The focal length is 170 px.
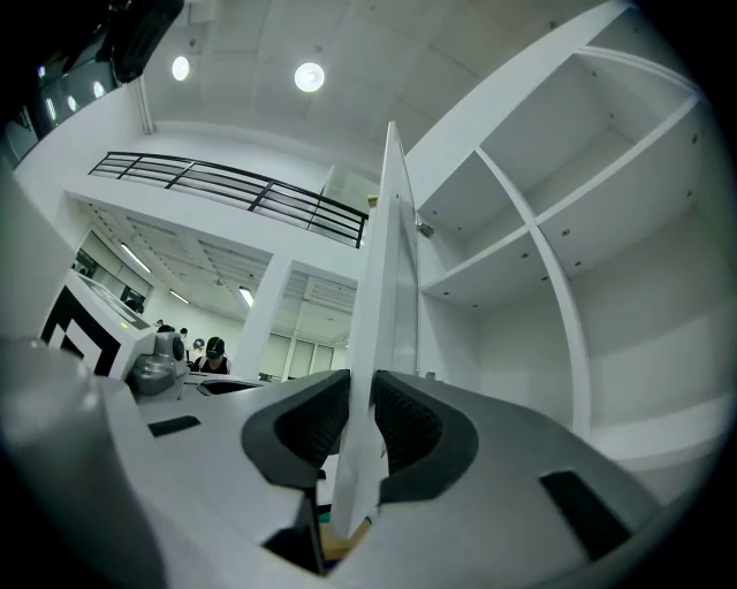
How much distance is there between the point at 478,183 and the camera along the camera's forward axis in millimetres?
423

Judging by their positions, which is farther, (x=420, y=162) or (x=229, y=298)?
(x=229, y=298)

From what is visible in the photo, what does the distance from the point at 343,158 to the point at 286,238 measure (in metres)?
2.42

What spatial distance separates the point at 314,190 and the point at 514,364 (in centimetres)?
342.9

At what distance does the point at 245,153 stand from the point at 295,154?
1000 mm

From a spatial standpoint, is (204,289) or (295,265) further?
(204,289)

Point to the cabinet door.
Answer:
[388, 266]

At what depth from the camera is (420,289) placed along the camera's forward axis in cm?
41.5

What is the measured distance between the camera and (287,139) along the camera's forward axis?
2.67m

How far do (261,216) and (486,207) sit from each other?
2156mm

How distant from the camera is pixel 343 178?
3199 mm

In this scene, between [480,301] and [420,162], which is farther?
[420,162]

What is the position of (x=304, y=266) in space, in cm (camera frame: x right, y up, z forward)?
(-66.3, 25.9, 186.2)

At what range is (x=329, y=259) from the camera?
1.95m

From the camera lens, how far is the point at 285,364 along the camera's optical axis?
5.20 m

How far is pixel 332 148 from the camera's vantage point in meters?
2.90

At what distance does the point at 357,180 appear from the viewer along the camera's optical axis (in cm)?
329.3

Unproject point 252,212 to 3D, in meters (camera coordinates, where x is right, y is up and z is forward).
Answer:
(-1.455, 1.011, 1.938)
